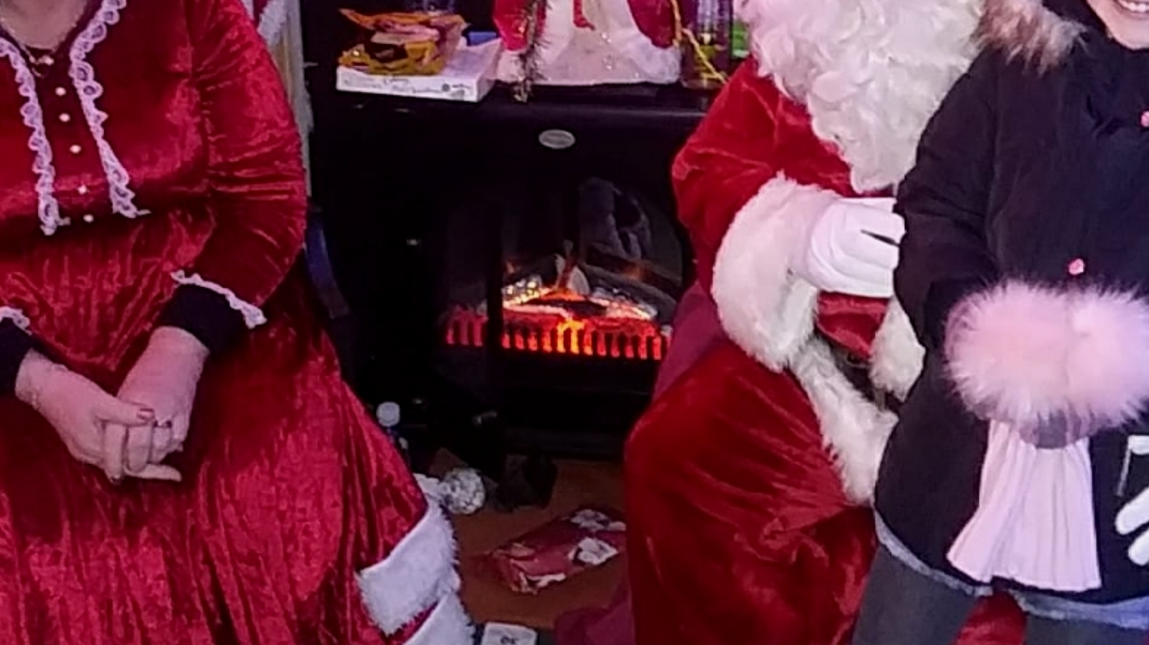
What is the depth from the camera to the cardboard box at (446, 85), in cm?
257.0
